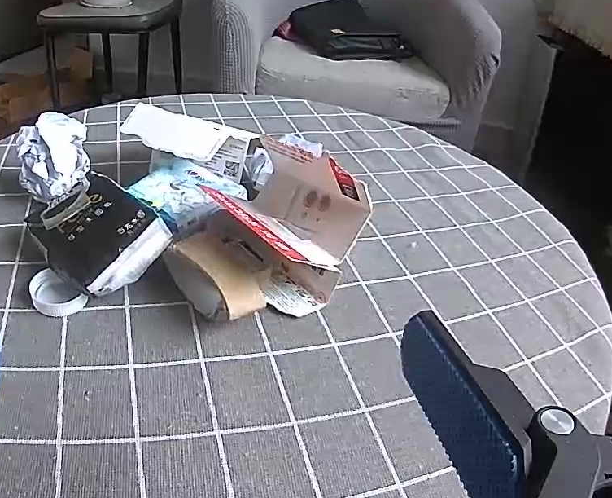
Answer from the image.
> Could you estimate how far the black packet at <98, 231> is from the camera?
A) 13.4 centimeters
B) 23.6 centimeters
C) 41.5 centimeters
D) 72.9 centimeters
B) 23.6 centimeters
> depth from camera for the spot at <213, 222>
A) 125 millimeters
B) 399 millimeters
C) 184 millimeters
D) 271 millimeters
D) 271 millimeters
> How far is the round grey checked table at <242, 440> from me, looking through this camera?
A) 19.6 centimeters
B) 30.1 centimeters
A) 19.6 centimeters
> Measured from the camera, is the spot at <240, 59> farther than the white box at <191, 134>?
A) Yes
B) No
A) Yes
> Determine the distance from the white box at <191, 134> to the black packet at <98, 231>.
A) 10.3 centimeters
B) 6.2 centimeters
A) 10.3 centimeters
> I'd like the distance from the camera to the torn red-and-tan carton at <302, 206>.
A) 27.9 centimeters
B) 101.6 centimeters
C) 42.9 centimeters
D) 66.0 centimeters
A) 27.9 centimeters
